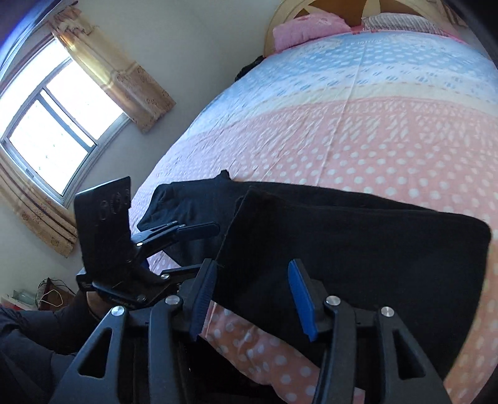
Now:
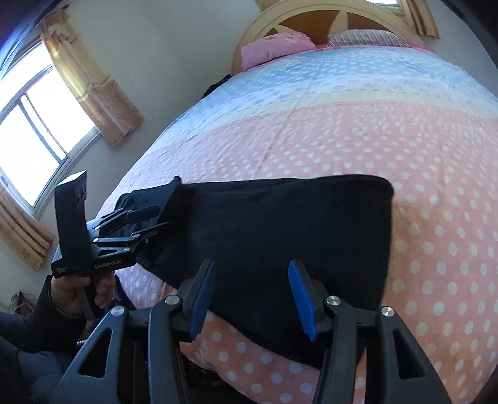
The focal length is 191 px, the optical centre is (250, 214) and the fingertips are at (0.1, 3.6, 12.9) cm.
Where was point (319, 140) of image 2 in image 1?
[387, 143]
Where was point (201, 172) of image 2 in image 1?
[251, 166]
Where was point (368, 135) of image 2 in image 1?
[438, 144]
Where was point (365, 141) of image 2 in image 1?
[436, 153]
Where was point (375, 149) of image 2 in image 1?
[448, 164]
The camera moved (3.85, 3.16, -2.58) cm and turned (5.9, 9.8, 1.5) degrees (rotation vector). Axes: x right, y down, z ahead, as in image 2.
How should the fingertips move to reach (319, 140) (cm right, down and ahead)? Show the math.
Match in image 1: (387, 143)
Lens distortion: too large to triangulate
Estimated depth ~ 24.1 cm
Right of the camera ~ 9.6 cm
Down from the camera ~ -10.3 cm
Offset = (right, down, depth) - fingertips = (9.6, -10.3, 24.1) - (0.1, 3.6, 12.9) = (9.5, -13.9, 11.2) cm
If I closed now, would that point be between the fingertips? no
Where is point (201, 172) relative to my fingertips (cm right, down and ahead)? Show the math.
Match in image 1: (251, 166)
Lens distortion: too large to triangulate
Estimated depth ~ 34.8 cm
Right of the camera ~ -9.4 cm
Down from the camera ~ -7.9 cm
Offset = (right, down, depth) - fingertips = (-9.4, -7.9, 34.8) - (0.1, 3.6, 12.9) = (-9.5, -11.5, 21.9) cm
If I closed now, would that point be between the fingertips? no
